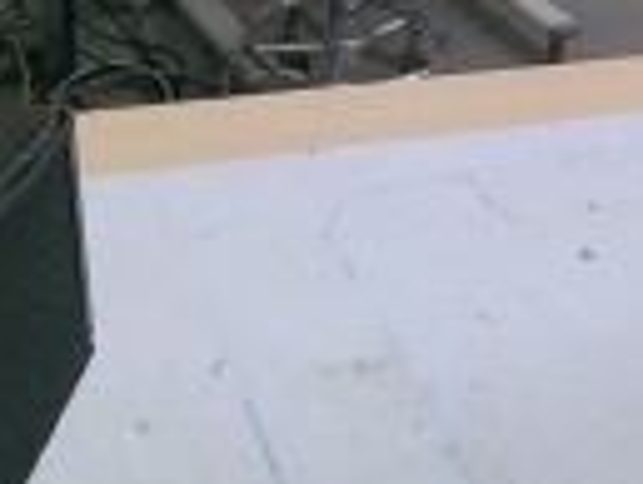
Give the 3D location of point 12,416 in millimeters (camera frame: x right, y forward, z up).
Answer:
(-24, 86, -13)

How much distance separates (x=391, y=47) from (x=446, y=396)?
1.716 m

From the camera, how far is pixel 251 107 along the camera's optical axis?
1.669 ft

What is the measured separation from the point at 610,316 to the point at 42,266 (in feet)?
1.081

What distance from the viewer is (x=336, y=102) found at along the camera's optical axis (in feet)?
1.695

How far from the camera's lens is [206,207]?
0.433 meters

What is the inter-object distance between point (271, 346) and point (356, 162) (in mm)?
126

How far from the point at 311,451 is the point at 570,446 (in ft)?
0.263

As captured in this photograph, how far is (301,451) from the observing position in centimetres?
32.9

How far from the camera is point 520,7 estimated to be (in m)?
2.158

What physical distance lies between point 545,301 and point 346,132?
0.454 ft

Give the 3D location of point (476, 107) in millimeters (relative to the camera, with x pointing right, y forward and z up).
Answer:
(75, 521, 66)

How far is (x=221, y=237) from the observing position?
0.416 meters

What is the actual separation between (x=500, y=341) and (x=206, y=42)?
167.8 cm

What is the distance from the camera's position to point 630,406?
35.5cm

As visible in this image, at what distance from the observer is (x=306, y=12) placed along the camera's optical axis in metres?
2.113

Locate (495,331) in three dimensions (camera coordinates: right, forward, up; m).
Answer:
(0.061, 0.381, -0.031)

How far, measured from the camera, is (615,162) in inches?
19.09
